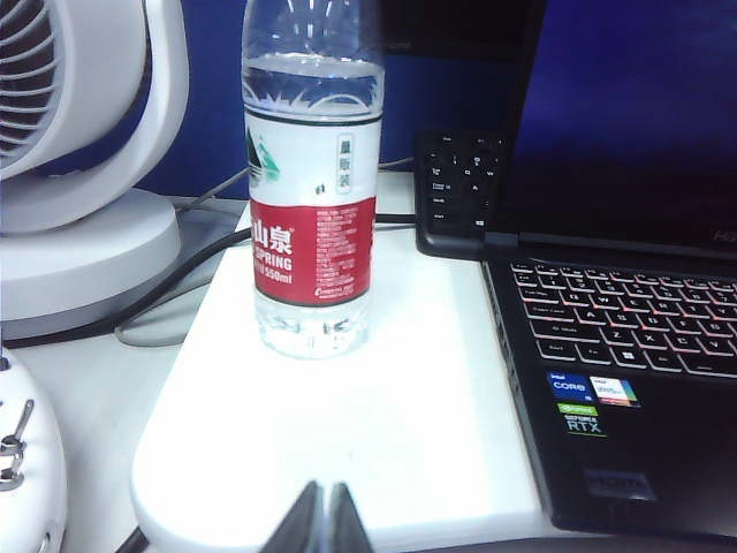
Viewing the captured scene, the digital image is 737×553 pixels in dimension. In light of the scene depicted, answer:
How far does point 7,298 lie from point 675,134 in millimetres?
436

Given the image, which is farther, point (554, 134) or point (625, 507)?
point (554, 134)

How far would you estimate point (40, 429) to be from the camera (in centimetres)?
24.3

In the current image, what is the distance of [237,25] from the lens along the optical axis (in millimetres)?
517

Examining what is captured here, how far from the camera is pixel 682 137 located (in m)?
0.335

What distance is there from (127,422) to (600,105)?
1.121 feet

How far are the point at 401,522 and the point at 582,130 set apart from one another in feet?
0.864

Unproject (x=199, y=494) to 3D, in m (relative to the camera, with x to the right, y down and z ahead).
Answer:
(-0.069, 0.084, 0.204)

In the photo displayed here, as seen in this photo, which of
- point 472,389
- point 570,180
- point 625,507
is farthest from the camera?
point 570,180

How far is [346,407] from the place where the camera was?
9.77 inches

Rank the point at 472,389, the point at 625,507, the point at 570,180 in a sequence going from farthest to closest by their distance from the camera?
the point at 570,180 → the point at 472,389 → the point at 625,507

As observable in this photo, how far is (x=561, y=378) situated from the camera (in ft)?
0.826

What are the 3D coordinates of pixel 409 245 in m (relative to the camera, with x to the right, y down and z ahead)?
(0.024, -0.025, 0.405)

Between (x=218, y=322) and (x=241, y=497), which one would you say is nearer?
(x=241, y=497)

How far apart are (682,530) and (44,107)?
1.242 ft

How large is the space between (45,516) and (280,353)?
0.120 metres

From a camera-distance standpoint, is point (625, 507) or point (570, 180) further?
point (570, 180)

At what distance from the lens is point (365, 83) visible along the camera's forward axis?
0.728 ft

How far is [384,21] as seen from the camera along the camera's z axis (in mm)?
415

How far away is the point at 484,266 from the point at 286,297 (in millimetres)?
168

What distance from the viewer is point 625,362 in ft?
0.868

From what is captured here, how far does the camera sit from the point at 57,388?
32.0 cm

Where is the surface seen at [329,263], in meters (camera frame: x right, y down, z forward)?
(-0.023, -0.007, 0.252)
